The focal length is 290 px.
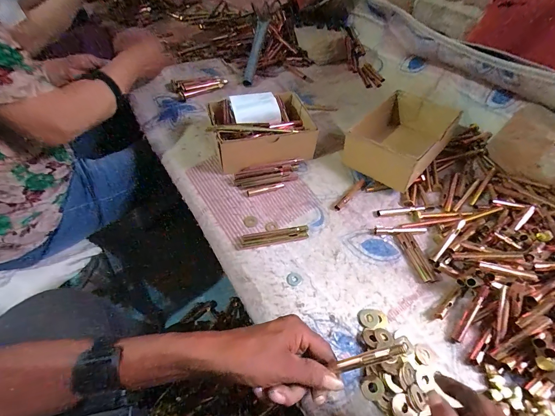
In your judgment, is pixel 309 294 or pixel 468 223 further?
pixel 468 223

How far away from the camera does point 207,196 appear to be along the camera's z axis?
49.7 centimetres

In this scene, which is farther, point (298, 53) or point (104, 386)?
point (298, 53)

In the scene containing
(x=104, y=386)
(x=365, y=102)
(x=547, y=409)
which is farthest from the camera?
(x=365, y=102)

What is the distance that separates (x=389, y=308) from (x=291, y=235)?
172mm

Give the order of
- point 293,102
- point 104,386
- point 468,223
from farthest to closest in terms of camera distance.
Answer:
point 293,102, point 468,223, point 104,386

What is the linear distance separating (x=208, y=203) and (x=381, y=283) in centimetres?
30.3

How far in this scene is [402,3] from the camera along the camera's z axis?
2.215 feet

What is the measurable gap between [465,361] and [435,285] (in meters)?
0.10

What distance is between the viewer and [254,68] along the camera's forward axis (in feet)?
2.28

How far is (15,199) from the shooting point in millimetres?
488

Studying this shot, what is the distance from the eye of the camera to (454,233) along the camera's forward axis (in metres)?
0.45

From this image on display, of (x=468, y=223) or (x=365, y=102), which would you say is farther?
(x=365, y=102)

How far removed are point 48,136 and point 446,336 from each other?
25.32 inches

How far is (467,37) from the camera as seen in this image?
0.59m

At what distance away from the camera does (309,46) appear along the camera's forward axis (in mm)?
782

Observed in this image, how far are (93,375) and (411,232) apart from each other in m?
0.46

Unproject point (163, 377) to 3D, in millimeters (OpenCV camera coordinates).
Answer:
(-110, 162, 275)

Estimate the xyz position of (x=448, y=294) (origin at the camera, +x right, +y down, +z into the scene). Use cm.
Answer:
(24.2, 12.3, 40.7)

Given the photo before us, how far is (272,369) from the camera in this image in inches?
10.41

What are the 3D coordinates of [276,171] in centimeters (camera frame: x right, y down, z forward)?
(-0.2, -6.7, 51.8)

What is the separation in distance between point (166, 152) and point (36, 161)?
220mm

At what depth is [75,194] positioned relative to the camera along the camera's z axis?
1.885 feet
